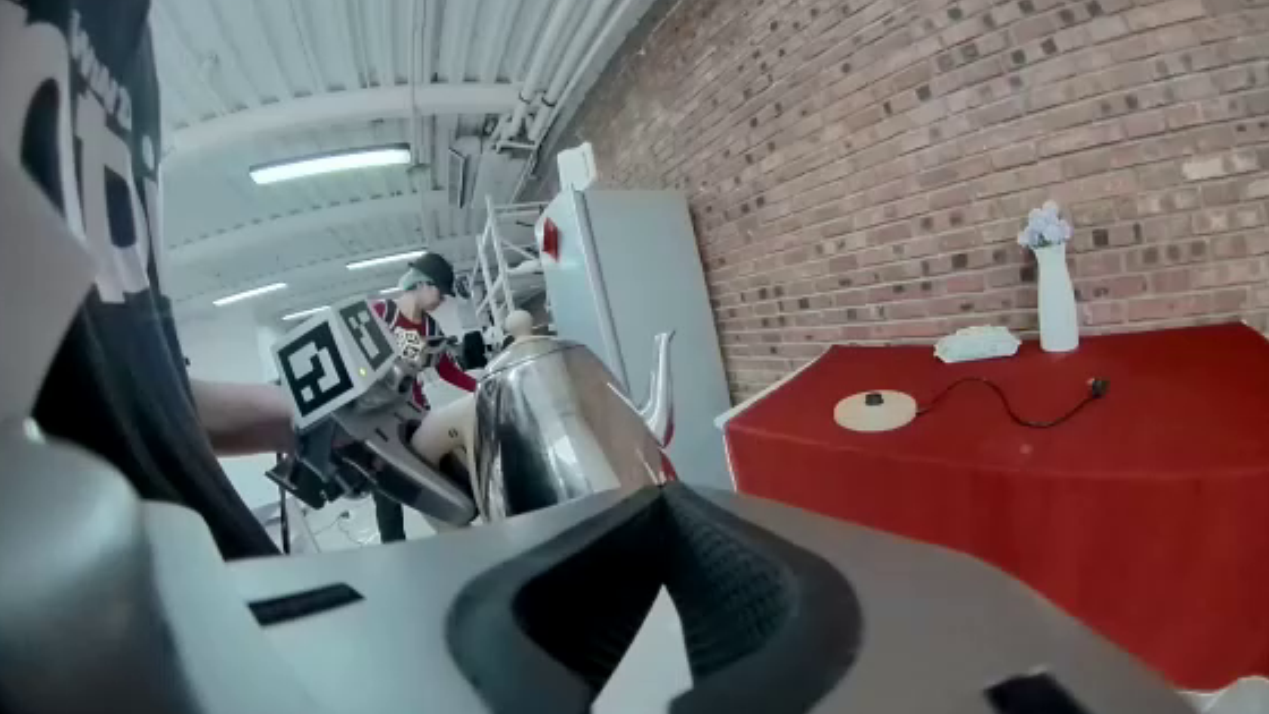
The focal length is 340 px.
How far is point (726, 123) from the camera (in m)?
1.28
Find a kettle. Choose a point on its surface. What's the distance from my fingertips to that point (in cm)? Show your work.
Where the fingertips would meet: at (639, 480), depth ≈ 10.7 cm
Kettle: at (558, 434), depth ≈ 20.7 cm
Forward = object depth - fingertip depth = 20.7 - 10.7 = 10.0 cm
Right of the fingertips ≈ -5.8 cm
Down from the fingertips ≈ 2.0 cm
Distance = √(forward² + right² + down²) = √(10.0² + (-5.8)² + 2.0²) = 11.7 cm
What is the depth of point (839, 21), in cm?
79.5
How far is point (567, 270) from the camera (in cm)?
133.9
